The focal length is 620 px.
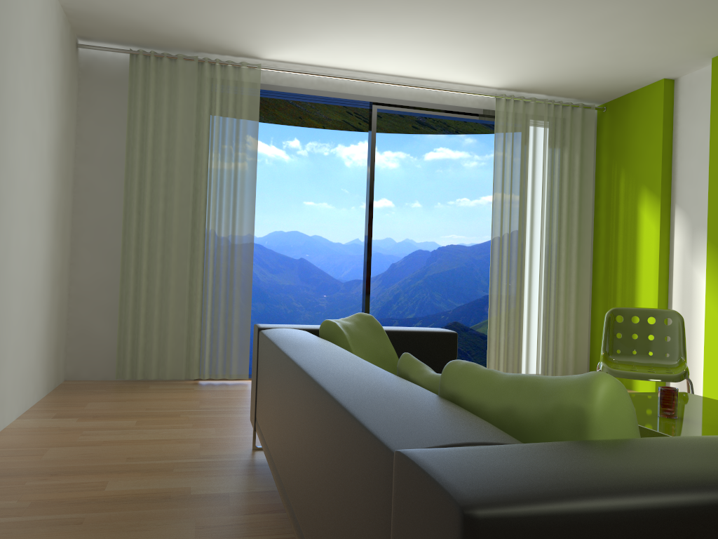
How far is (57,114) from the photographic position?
4.21 meters

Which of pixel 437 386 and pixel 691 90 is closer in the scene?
pixel 437 386

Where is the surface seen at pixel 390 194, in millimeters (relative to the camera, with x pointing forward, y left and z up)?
(11804, -606, 1431)

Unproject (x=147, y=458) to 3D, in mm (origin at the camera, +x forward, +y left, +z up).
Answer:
(2879, 979, -875)

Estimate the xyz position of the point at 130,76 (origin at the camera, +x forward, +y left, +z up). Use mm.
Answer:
(4860, 1784, 1504)

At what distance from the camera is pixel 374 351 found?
2.81m

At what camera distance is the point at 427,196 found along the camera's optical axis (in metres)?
11.8

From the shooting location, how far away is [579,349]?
582 cm

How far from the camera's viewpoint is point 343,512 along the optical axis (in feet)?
3.86

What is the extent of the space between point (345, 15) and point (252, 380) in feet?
8.37

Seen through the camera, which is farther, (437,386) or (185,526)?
(185,526)

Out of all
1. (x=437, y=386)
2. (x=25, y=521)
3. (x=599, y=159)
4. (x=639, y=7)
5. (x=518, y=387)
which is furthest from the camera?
(x=599, y=159)

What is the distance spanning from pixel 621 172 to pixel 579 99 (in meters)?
0.81

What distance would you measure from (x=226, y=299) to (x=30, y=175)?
1.82 metres

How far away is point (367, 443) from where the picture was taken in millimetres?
1041

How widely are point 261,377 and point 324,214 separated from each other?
29.9ft

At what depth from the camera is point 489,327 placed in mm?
5627

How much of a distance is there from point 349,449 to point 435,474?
420 millimetres

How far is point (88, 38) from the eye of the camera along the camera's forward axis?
476 centimetres

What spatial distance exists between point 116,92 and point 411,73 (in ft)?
7.92

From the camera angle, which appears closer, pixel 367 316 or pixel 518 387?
pixel 518 387

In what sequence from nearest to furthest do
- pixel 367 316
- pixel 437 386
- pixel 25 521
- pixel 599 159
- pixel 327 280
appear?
pixel 437 386, pixel 25 521, pixel 367 316, pixel 599 159, pixel 327 280

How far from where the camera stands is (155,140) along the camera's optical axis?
4.92m
